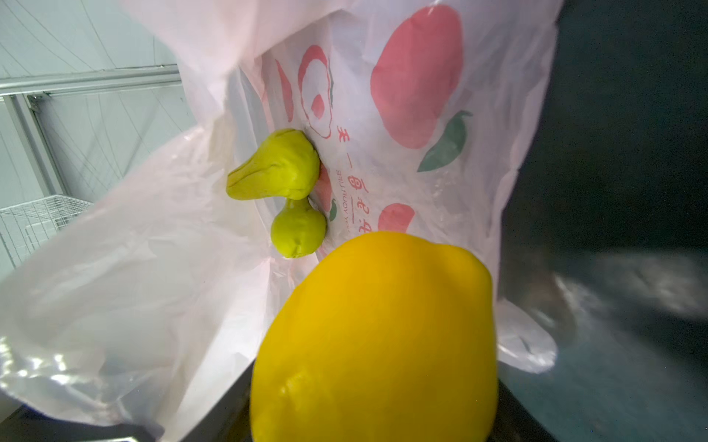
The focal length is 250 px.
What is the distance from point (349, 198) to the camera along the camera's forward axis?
0.21 m

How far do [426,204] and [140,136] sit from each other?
0.78 metres

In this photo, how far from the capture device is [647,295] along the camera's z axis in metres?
0.07

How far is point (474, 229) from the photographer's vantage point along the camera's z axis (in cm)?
11.7

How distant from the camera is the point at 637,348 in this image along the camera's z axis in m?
0.08

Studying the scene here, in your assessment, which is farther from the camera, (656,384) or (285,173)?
(285,173)

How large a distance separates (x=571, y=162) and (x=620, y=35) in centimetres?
3.1

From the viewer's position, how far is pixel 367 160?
161 millimetres

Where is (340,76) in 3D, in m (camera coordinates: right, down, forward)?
(-0.013, -0.077, 0.146)

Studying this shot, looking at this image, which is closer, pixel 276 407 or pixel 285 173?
pixel 276 407

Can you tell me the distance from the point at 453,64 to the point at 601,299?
93mm

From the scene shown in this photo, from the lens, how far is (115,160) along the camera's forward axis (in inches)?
23.32

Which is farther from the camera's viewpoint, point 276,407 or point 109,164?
point 109,164

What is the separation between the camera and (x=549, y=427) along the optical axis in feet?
0.38

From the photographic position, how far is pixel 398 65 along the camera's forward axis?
0.11 meters

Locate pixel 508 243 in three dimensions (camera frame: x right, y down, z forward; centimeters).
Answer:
(6.2, 1.2, 10.5)

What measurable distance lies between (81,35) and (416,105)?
74.5 cm

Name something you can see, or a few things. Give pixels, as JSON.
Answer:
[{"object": "yellow lemon", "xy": [375, 336]}]
